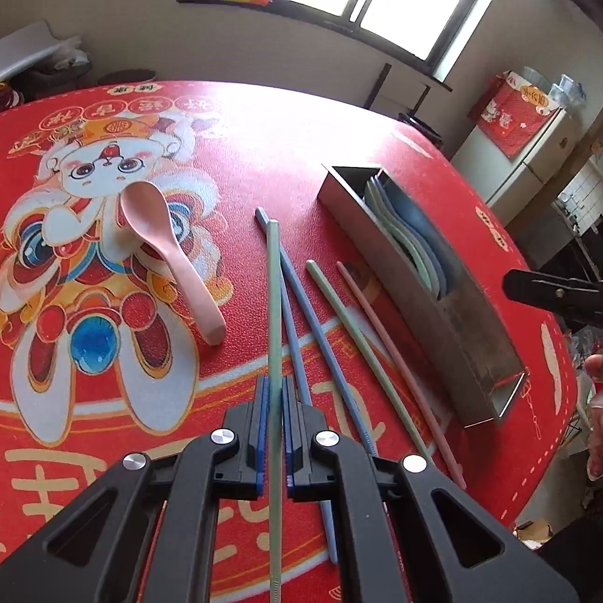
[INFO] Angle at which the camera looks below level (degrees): 52
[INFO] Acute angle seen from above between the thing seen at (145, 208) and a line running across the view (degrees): 47
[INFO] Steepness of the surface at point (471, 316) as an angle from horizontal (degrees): 84
